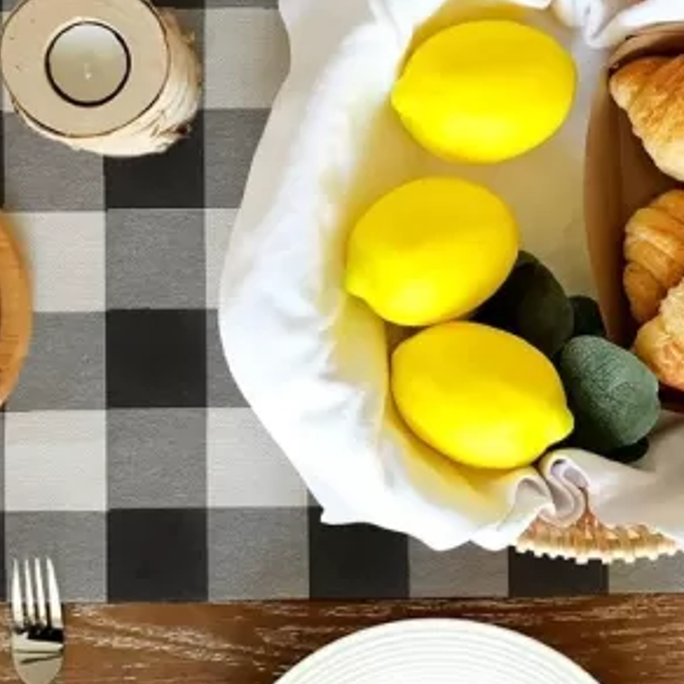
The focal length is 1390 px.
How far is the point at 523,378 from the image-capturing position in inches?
26.0

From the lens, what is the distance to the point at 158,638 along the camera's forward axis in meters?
0.84

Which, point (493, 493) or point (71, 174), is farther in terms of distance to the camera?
point (71, 174)

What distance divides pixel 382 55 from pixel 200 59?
5.9 inches

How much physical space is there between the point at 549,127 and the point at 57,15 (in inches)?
9.9

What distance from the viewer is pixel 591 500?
69cm

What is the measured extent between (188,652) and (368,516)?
0.65ft

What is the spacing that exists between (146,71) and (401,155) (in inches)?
5.5

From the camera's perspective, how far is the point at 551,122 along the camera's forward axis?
701 millimetres

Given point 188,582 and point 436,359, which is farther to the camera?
point 188,582

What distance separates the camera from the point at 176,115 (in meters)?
0.77

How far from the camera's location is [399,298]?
68 cm

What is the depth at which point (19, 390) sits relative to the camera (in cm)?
83

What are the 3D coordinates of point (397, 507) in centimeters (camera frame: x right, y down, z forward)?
(3, 8, 68)

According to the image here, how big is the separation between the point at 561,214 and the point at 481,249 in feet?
0.38

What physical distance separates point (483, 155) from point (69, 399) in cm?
29

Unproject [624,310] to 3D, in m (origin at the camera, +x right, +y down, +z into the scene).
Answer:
(0.15, -0.02, 0.73)

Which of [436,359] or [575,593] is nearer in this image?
[436,359]

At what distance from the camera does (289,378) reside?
683 millimetres

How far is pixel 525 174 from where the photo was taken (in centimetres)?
76

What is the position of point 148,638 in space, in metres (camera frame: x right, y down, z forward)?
(-0.11, 0.17, 0.84)
